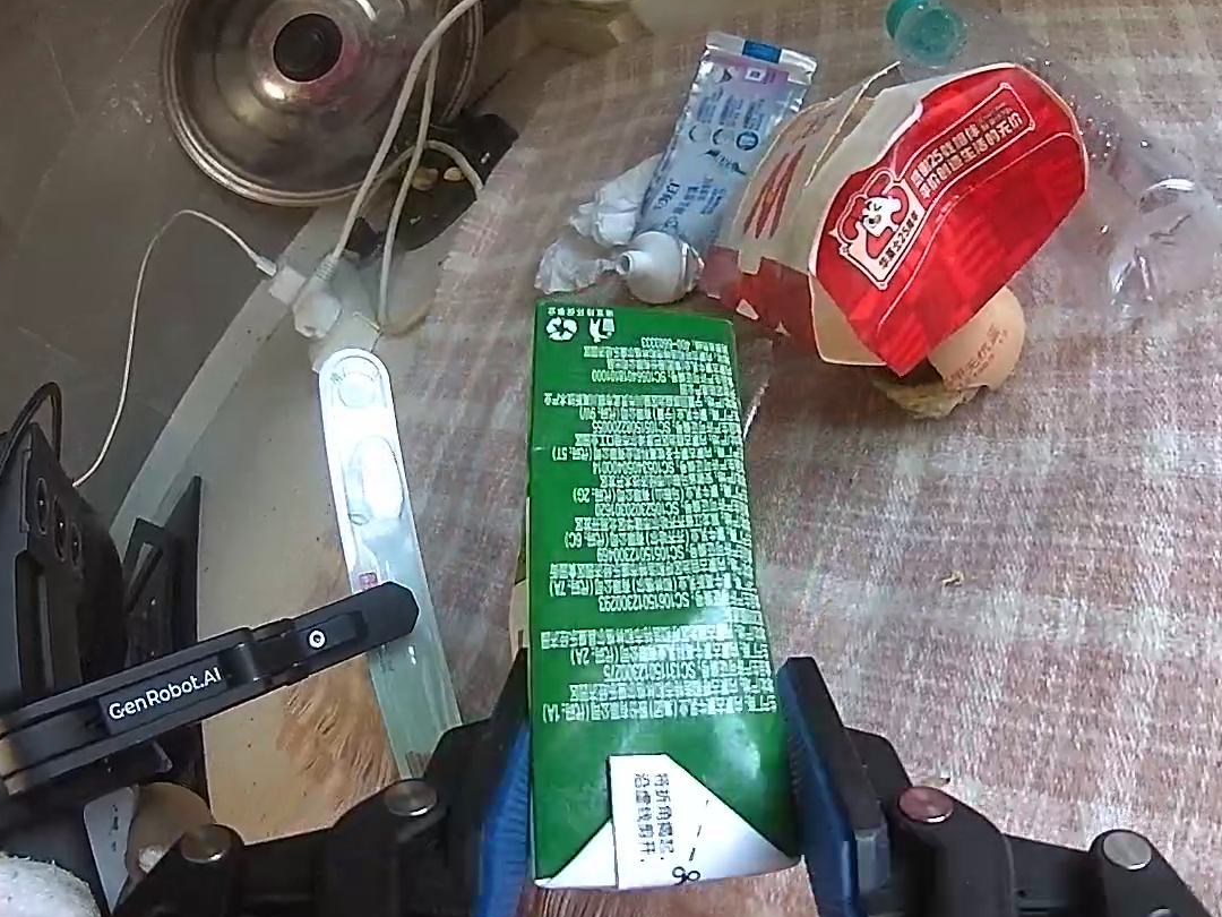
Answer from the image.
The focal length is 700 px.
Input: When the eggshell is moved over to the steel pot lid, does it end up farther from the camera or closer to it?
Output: farther
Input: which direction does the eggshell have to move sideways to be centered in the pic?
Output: left
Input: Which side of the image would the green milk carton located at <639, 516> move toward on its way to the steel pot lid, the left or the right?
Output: left
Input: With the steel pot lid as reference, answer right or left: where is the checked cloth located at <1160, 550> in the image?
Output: right
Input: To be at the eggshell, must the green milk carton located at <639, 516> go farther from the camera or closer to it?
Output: farther
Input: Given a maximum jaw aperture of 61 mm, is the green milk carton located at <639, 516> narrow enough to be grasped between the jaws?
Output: yes
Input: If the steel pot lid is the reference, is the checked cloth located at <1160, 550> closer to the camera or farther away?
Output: closer
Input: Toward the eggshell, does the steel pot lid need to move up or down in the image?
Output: down
